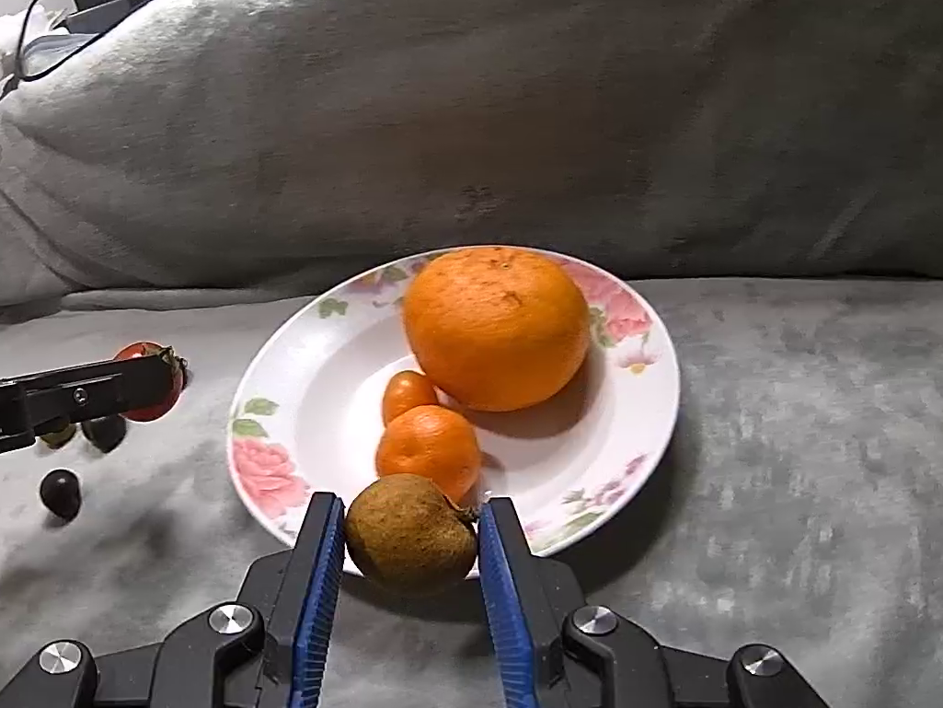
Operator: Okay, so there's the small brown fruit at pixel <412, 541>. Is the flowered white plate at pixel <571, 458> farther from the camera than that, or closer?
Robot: farther
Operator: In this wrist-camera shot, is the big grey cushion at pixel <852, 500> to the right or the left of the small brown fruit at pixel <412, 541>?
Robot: right
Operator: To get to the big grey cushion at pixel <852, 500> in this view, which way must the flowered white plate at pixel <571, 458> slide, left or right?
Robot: right
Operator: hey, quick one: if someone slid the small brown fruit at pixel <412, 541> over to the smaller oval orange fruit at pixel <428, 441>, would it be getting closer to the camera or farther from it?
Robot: farther
